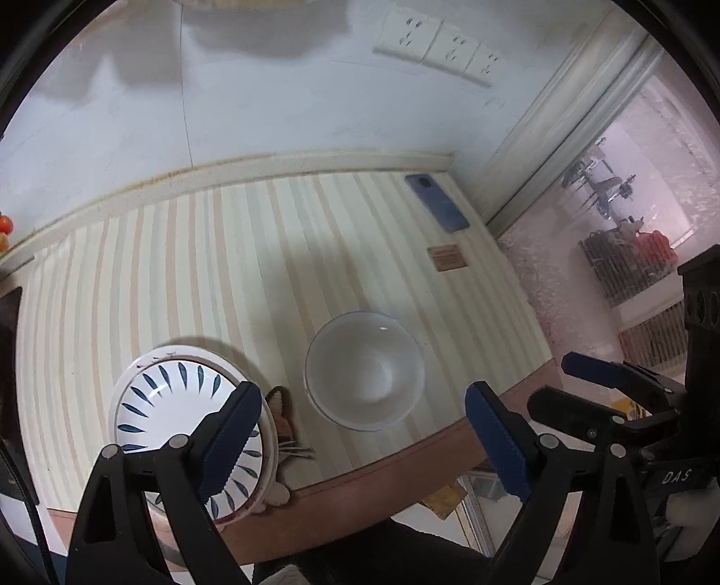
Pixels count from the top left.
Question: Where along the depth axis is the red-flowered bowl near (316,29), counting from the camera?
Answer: This photo doesn't show any red-flowered bowl.

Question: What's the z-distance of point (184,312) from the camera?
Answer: roughly 30.3 centimeters

